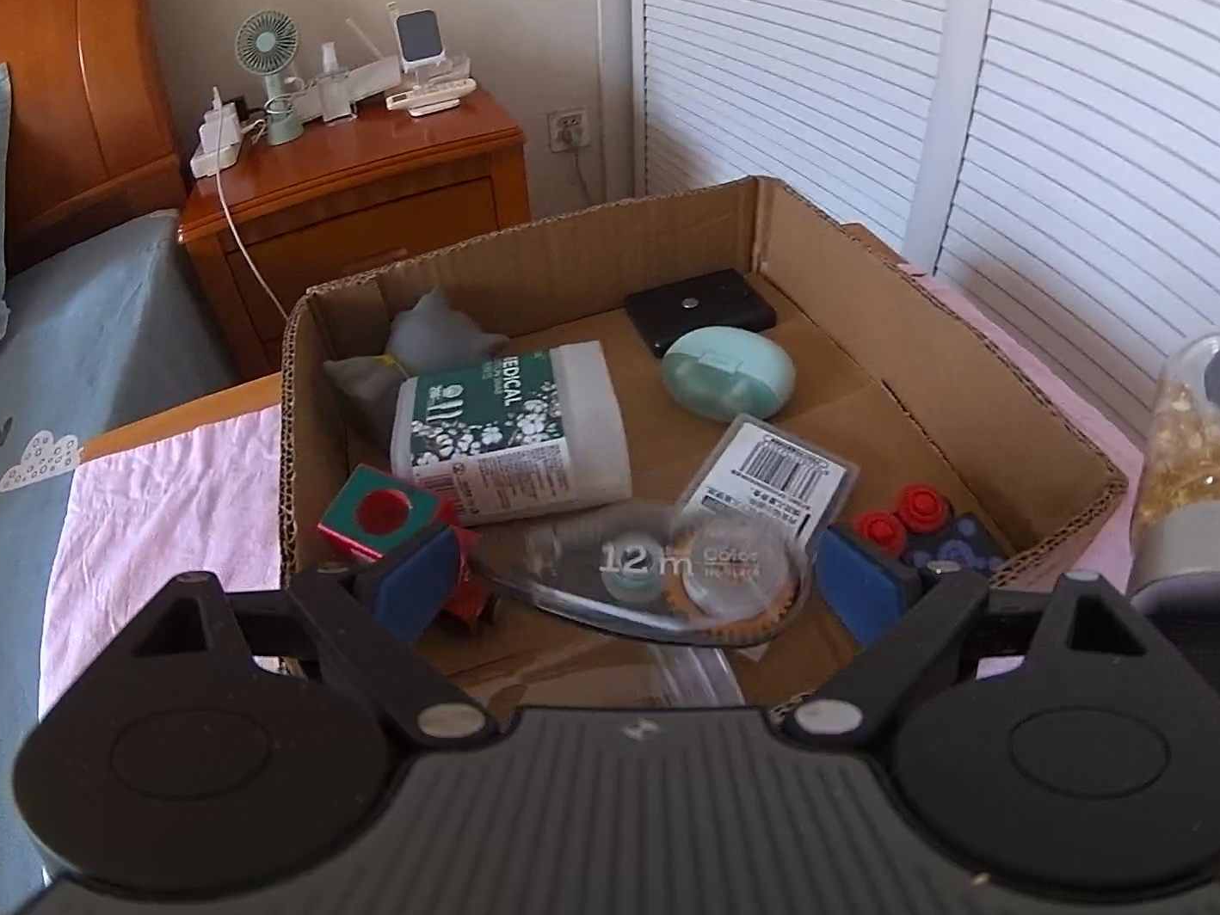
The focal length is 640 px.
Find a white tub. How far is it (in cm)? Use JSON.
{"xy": [519, 439], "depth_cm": 21.3}
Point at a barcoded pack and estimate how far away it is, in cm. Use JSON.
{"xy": [768, 482], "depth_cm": 23.4}
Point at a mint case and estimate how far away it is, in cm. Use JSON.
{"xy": [730, 371], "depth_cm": 27.2}
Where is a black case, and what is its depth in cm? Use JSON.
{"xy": [699, 310], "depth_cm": 32.7}
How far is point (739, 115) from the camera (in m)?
0.914
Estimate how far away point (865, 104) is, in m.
0.661
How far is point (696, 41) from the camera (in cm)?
94.5
